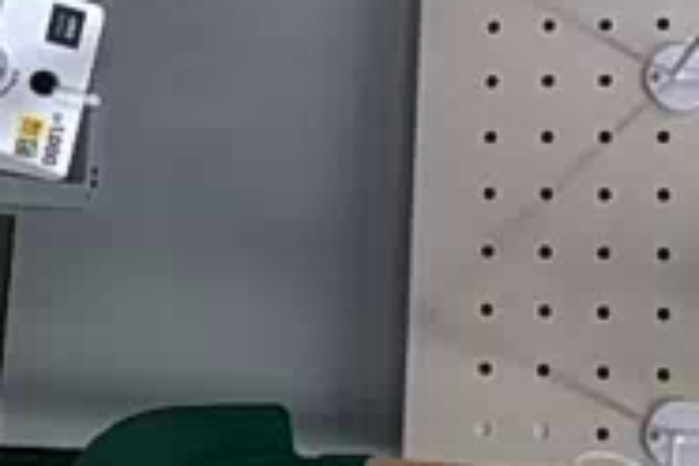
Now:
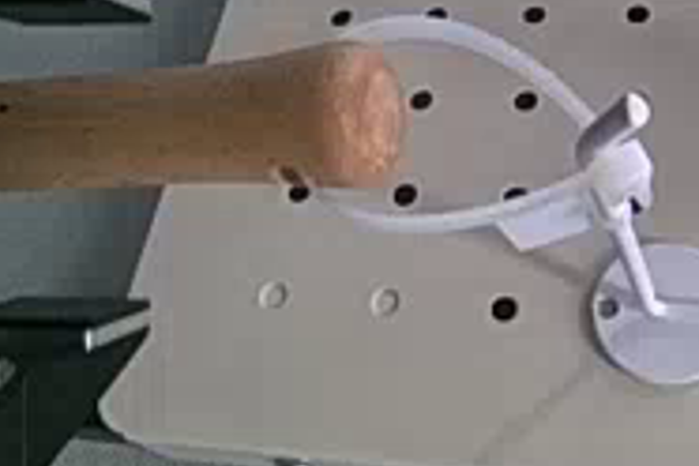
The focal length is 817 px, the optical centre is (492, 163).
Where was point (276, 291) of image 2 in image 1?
[482, 423]
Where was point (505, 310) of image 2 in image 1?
[603, 433]
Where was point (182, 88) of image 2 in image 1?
out of view
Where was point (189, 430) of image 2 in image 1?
out of view
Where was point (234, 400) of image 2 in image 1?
out of view
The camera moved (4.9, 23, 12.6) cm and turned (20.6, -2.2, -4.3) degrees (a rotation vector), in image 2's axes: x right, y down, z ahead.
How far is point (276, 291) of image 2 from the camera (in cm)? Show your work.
Match in image 1: (482, 423)
Lens distortion: small
Without the rotation = (482, 423) rotated by (-20.6, 2.2, 4.3) degrees = (479, 806)
Shift in y = 806 - 291 = 515 px
Pixels from centre = 806 - 163 = 643 px
Depth = (focal length * move down - pixels from centre * move ahead) / shift = (817 * 23 - 643 * 12.6) / 515 = (18791 - 8101.8) / 515 = 10689.2 / 515 = 20.8 cm
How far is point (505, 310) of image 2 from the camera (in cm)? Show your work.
Match in image 1: (603, 433)
Lens distortion: small
Without the rotation = (603, 433) rotated by (-20.6, 2.2, 4.3) degrees = (626, 837)
Shift in y = 837 - 310 = 527 px
Pixels from centre = 837 - 163 = 674 px
Depth = (focal length * move down - pixels from centre * move ahead) / shift = (817 * 23 - 674 * 12.6) / 527 = (18791 - 8492.4) / 527 = 10298.6 / 527 = 19.5 cm
